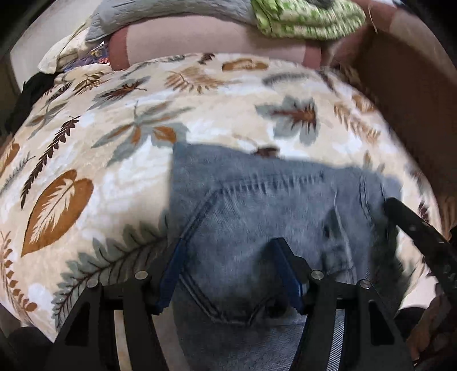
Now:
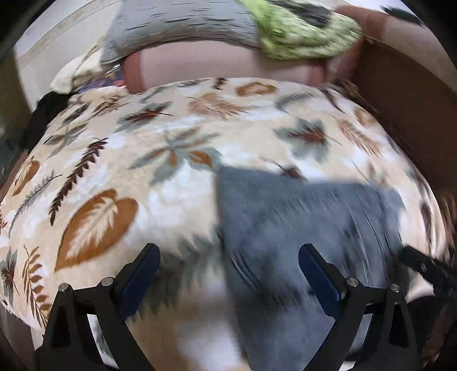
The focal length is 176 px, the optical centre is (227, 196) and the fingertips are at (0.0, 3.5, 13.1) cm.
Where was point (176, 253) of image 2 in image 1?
[121, 242]
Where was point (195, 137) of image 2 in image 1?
[164, 112]
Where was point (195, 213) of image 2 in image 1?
[145, 195]
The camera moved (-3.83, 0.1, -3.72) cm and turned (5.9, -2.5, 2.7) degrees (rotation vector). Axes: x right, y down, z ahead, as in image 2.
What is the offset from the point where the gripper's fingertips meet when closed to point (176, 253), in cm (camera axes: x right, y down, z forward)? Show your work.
Match in image 1: (121, 242)
Lens distortion: too large to triangulate
Depth ~ 17.8 cm
Right of the camera ~ -5.5 cm
Down from the camera ~ 6.2 cm
Offset = (right, down, depth) - fingertips = (-5.5, 6.2, 17.8) - (0.0, 3.5, 13.1) = (-5.5, 2.7, 4.7) cm
Would closing now pinch that exact spot? no
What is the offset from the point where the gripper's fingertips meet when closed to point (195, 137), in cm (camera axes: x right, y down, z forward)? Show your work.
Match in image 1: (164, 112)
Lens distortion: too large to triangulate
Depth ~ 30.2 cm
Right of the camera ~ -5.8 cm
Down from the camera ~ -10.7 cm
Offset = (right, down, depth) - fingertips = (-5.8, -10.7, 30.2) - (0.0, 3.5, 13.1) = (-5.8, -14.2, 17.1) cm
Would closing now pinch that exact spot? no
